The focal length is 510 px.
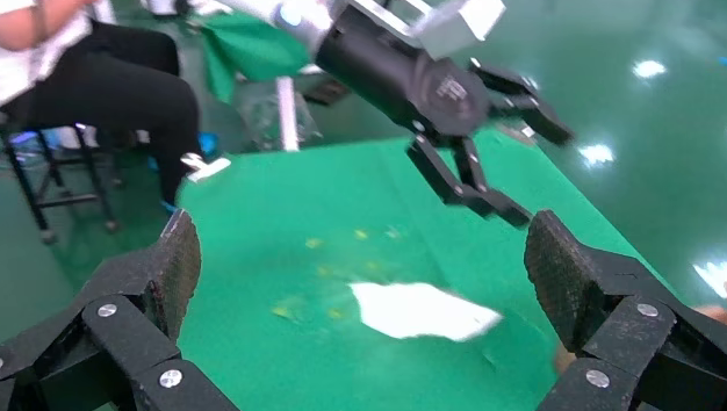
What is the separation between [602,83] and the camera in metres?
2.256

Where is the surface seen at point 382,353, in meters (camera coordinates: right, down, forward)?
(0.019, 0.153, 0.532)

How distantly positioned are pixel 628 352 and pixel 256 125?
2116 millimetres

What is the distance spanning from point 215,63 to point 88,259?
0.724m

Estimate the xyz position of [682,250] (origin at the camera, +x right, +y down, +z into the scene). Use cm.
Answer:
(90.1, 12.6, 149.9)

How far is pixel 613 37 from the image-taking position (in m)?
2.624

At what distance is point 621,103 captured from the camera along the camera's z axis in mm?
2117

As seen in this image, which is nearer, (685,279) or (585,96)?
(685,279)

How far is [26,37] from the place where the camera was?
100.0cm

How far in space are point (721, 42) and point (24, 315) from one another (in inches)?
124.14

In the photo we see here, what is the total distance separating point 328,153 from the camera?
2.684ft

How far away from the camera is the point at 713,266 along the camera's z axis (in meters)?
1.452

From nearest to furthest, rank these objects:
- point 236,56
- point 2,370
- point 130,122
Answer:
point 2,370
point 130,122
point 236,56

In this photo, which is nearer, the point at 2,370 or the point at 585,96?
the point at 2,370

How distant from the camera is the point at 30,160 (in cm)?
178.3

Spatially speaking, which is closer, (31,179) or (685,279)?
(685,279)

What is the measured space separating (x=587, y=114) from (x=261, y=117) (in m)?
1.330

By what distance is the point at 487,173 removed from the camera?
790 mm

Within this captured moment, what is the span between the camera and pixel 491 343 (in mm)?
546

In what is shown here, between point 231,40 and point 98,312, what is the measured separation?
151.1cm

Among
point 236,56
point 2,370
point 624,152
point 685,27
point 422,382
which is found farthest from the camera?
point 685,27

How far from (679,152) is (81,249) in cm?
204.3

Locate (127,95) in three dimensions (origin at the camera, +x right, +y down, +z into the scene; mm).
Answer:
(-594, -276, 1223)
